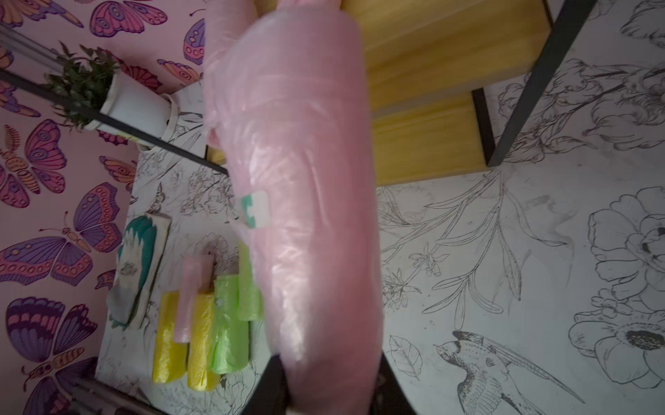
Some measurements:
How much distance separates the camera from the pink roll at pixel (305, 180)?
A) 22 mm B) 37 mm C) 100 mm D) 60 mm
=> D
Pick the farther one: the spot at pixel (268, 126) or the spot at pixel (476, 392).
A) the spot at pixel (476, 392) B) the spot at pixel (268, 126)
=> A
Can you tell if the spot at pixel (597, 177) is closer to the camera than the spot at pixel (225, 89)?
A) No B) Yes
=> A
